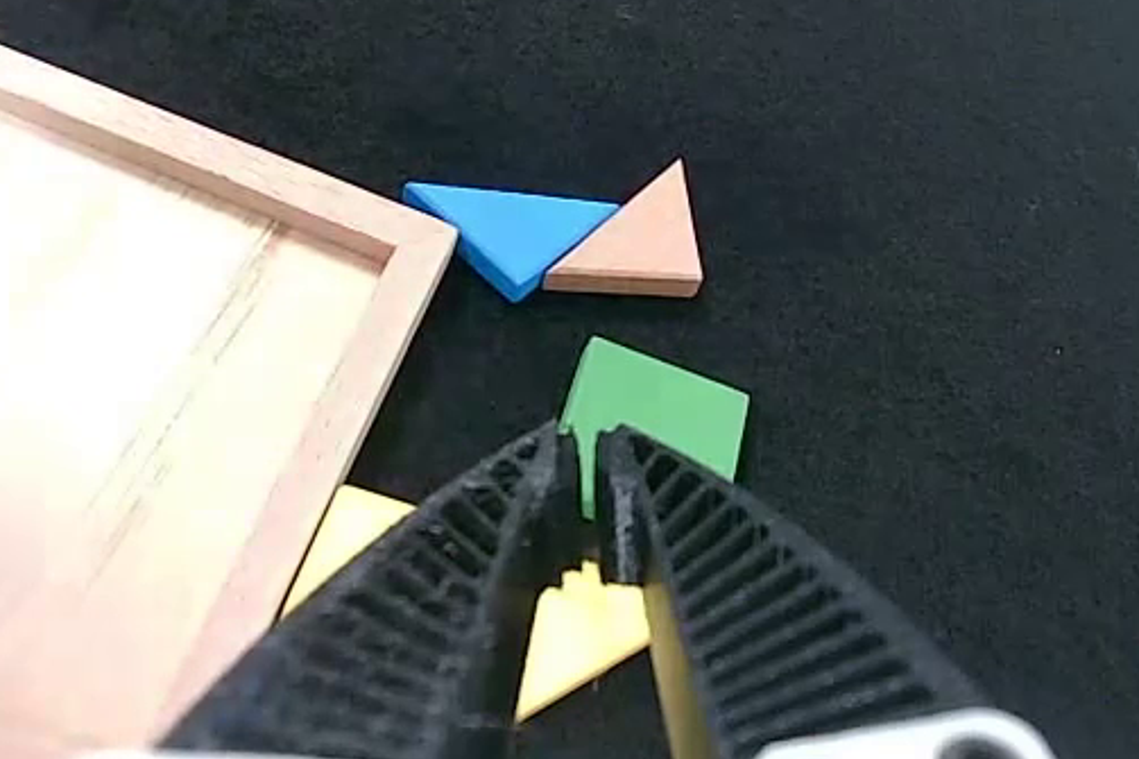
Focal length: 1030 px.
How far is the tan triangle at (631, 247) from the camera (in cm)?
22.4
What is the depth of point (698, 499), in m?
0.120
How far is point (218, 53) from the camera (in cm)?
22.0
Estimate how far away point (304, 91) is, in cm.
22.1
